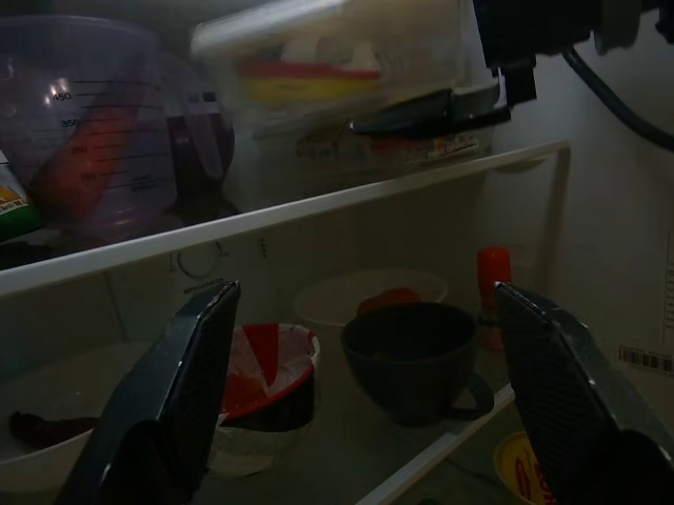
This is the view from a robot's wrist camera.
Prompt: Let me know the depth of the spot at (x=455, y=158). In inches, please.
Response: 13.7 inches

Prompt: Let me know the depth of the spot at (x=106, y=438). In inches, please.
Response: 2.4 inches

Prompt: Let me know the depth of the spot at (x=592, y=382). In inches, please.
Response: 2.7 inches

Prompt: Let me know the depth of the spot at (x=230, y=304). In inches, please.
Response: 3.8 inches

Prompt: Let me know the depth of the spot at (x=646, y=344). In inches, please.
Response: 13.4 inches

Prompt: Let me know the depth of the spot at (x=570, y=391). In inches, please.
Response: 2.8 inches

